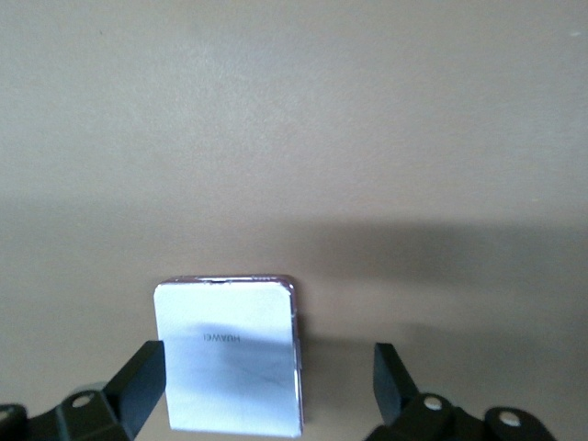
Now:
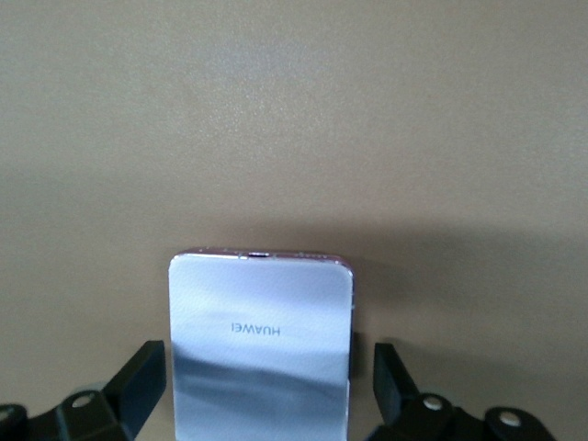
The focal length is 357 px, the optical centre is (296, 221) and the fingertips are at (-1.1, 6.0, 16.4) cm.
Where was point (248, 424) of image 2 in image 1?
[223, 412]
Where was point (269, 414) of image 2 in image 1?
[238, 403]
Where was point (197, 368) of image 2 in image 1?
[182, 370]
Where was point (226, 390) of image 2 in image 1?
[204, 386]
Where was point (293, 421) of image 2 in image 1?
[257, 406]
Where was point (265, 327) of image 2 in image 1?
[228, 336]
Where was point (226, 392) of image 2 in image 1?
[204, 388]
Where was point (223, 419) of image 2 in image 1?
[204, 409]
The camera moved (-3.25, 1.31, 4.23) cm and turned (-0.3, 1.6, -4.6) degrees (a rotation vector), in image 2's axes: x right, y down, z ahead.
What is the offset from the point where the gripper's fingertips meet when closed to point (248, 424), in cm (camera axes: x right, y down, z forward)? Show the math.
Same point in image 1: (223, 412)
Lens distortion: small
Corrected for the turn = (223, 412) rotated by (0.3, -1.6, 4.6) degrees = (198, 404)
Disparity in x = 198 - 248 = -50 px
Pixels from centre = 198 - 296 = -98 px
Depth = (focal length · move right - pixels from centre · move ahead) / disparity = (357 · (-3.25) - (-98) · 4.23) / (-50) = (-1160.25 - (-414.54)) / (-50) = -745.71 / (-50) = 14.9 cm
Right of the camera = (x - centre x) · depth / focal length = (248 - 296) · 14.9 / 357 = -2.0 cm
Down from the camera = (y - centre y) · depth / focal length = (424 - 221) · 14.9 / 357 = 8.5 cm
From the fingertips = (right, down, depth) - fingertips = (-2.0, 8.5, 14.9) - (-1.1, 6.0, 16.4) = (-0.9, 2.5, -1.5) cm
Would closing now pinch that exact spot? no
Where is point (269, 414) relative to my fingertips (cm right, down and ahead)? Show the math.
Same point in image 1: (238, 403)
Lens distortion: small
Corrected for the turn = (238, 403) rotated by (0.3, -1.6, 4.6) degrees = (213, 396)
Disparity in x = 213 - 269 = -56 px
Pixels from centre = 213 - 296 = -83 px
Depth = (focal length · move right - pixels from centre · move ahead) / disparity = (357 · (-3.25) - (-83) · 4.23) / (-56) = (-1160.25 - (-351.09)) / (-56) = -809.16 / (-56) = 14.4 cm
Right of the camera = (x - centre x) · depth / focal length = (269 - 296) · 14.4 / 357 = -1.1 cm
Down from the camera = (y - centre y) · depth / focal length = (414 - 221) · 14.4 / 357 = 7.8 cm
From the fingertips = (right, down, depth) - fingertips = (-1.1, 7.8, 14.4) - (-1.1, 6.0, 16.4) = (0.0, 1.8, -2.0) cm
Would closing now pinch that exact spot? maybe
